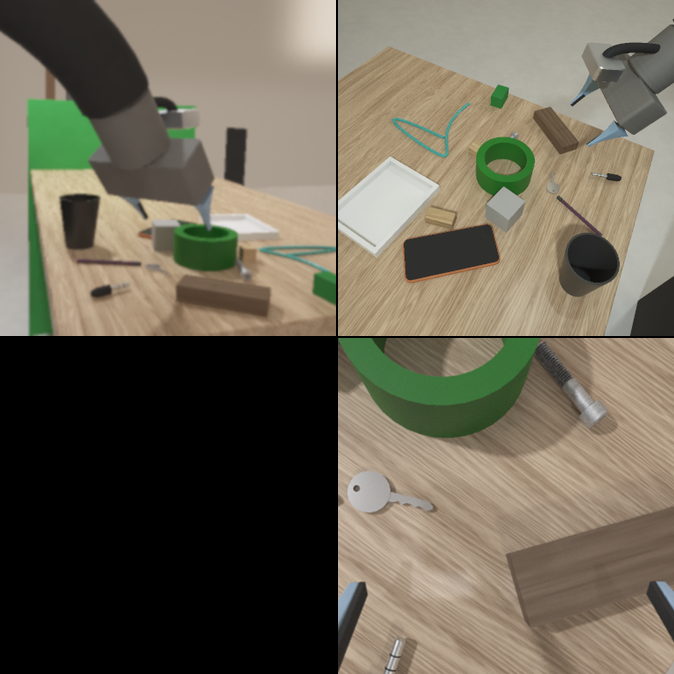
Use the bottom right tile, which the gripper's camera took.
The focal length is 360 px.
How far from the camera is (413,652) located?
0.20 metres

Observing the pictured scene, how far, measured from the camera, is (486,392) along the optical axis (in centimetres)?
17.8

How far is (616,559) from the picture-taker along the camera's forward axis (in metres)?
0.20

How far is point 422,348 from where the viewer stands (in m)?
0.23

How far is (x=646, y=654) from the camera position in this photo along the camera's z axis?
0.22 m

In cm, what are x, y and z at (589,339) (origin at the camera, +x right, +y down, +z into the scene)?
(5.4, -10.7, 24.1)

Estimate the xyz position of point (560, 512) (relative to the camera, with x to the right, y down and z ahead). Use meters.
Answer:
(0.034, 0.004, 0.223)

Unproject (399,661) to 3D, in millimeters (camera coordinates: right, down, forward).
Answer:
(-61, 88, 200)

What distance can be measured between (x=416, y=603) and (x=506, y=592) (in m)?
0.05

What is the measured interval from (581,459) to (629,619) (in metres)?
0.10

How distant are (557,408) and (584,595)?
0.12 m

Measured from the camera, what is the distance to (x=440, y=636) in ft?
0.67

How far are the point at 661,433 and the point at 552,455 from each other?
7.2 cm

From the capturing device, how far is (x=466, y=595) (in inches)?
8.25

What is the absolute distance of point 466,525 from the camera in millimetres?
215

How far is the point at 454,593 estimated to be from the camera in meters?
0.21

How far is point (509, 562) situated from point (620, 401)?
12.5 centimetres

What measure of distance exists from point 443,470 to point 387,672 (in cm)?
11.8
